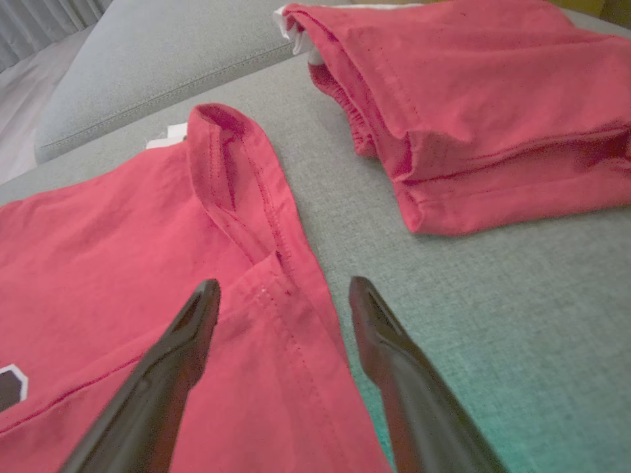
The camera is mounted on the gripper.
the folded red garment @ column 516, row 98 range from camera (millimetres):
143
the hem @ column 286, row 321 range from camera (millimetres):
117
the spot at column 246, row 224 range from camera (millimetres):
158
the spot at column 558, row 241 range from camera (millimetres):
134
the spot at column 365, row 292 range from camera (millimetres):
96
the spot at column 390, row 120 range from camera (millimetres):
138
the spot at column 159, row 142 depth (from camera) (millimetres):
241
